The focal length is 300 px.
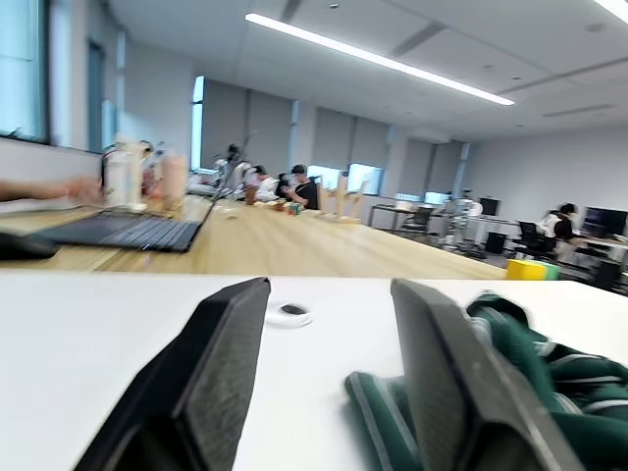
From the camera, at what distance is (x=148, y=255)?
0.43 meters

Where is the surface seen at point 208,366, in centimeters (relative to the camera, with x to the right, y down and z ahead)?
(-2.2, 2.2, 5.9)

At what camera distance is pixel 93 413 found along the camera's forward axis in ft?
0.47

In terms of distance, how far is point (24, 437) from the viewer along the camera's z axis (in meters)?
0.12

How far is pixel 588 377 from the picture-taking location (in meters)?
0.20

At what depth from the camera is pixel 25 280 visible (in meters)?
0.25

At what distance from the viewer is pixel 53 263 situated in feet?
1.14

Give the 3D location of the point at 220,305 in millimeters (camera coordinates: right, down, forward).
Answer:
(-24, 12, 72)

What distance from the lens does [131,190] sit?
79.3 centimetres

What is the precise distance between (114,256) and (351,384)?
0.38 m

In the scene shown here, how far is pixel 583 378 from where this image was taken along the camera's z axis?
20.4 cm

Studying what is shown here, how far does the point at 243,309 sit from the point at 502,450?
2.35 inches

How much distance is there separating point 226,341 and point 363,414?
0.418 feet

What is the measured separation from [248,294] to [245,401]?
27 mm

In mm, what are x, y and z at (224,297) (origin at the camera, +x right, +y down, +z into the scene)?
(-24, 10, 76)

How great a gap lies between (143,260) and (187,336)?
41.0cm

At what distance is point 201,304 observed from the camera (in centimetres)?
7.4

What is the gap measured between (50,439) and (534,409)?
178 mm
